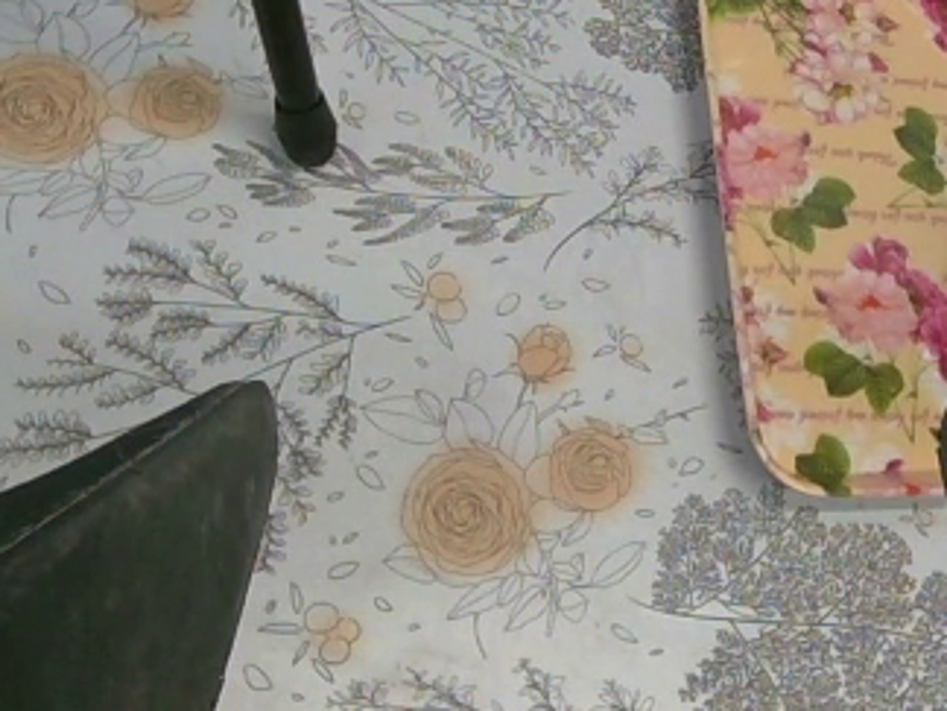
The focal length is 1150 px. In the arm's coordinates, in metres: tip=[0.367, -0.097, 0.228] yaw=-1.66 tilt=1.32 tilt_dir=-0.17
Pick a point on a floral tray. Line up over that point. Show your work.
Floral tray: at (898, 98)
Where the gripper would land: (401, 626)
Error right in the image ≈ 0.173 m
Error up in the image ≈ 0.202 m
Image right, in the arm's axes = (cos(yaw), sin(yaw)) = (cos(-1.66), sin(-1.66)) = (-0.089, -0.996)
Image up, in the arm's axes = (-sin(yaw), cos(yaw)) = (0.996, -0.089)
Move = error right * image right + error up * image up = 0.173 * (-0.089, -0.996) + 0.202 * (0.996, -0.089) = (0.186, -0.190) m
New position = tip + move = (0.367, -0.097) + (0.186, -0.190) = (0.553, -0.287) m
Distance to move = sqrt(0.186^2 + (-0.190)^2) = 0.266 m
Lined up before moving (within 0.02 m)? 0.266 >= 0.02, so no
